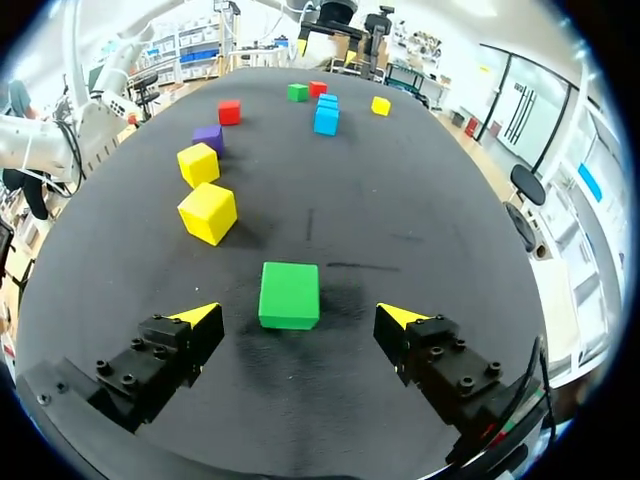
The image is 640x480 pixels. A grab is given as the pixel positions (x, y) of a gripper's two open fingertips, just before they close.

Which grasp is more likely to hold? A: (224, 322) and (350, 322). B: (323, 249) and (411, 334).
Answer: A

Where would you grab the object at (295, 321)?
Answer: [[247, 300], [329, 305]]

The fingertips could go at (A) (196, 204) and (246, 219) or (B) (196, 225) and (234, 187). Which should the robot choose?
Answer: A

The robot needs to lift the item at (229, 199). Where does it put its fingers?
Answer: [[182, 221], [244, 217]]

